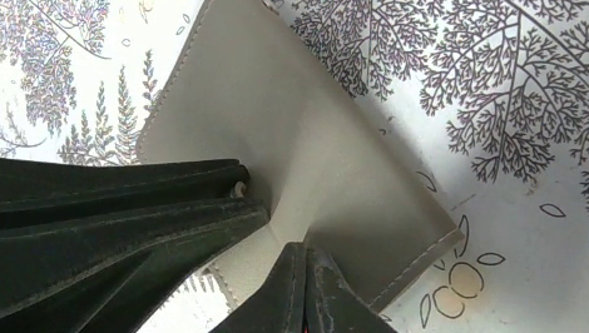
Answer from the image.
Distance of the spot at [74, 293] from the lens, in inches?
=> Somewhere near 5 inches.
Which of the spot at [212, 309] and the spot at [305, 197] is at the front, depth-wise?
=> Going with the spot at [305, 197].
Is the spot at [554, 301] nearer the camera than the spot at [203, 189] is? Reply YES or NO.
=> YES.
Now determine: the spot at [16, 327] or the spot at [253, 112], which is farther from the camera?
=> The more distant is the spot at [253, 112].
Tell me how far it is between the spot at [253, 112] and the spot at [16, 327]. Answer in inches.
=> Approximately 3 inches.
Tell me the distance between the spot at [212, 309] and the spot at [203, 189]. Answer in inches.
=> Just about 3 inches.
